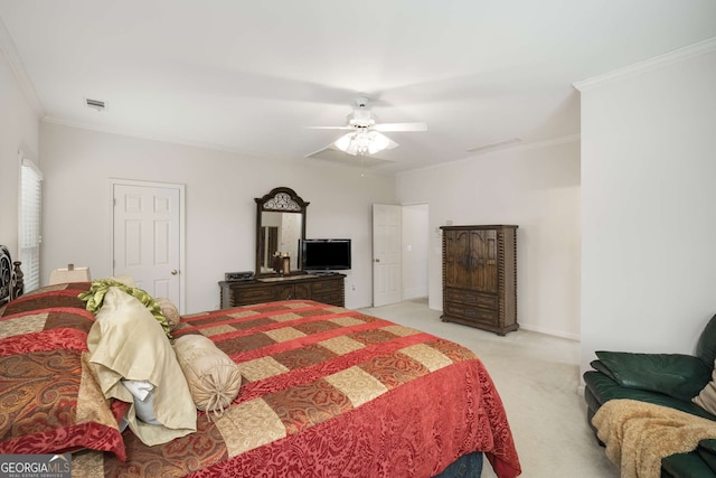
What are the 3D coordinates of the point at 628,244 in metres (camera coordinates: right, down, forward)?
(2.07, 0.04, 2.52)

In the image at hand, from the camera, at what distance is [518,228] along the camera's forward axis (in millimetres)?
4824

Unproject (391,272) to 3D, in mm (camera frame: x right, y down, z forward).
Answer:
(652, 663, 6500)

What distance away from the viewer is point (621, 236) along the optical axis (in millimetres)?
2549

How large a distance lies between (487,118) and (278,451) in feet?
11.7

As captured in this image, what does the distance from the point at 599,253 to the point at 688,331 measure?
0.73 meters

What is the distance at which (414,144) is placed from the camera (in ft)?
14.9

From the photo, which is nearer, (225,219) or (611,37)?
(611,37)

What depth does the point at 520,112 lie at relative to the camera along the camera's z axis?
339 cm

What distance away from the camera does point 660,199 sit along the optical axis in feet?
7.80

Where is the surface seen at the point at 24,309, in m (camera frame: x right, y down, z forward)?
(-1.43, 0.30, 1.41)

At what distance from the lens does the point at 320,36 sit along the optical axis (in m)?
2.09

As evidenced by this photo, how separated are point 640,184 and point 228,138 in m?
4.25

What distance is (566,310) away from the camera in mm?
4336

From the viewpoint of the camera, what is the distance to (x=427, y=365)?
1638 mm

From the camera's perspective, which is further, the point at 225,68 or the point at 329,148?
the point at 329,148

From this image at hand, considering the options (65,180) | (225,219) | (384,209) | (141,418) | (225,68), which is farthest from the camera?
(384,209)

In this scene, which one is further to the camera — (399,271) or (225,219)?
(399,271)

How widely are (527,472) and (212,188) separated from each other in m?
4.49

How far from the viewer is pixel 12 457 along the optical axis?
0.78m

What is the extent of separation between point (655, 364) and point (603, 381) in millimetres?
344

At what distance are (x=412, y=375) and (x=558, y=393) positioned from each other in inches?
82.4

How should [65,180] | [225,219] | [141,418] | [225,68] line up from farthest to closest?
[225,219] > [65,180] > [225,68] > [141,418]
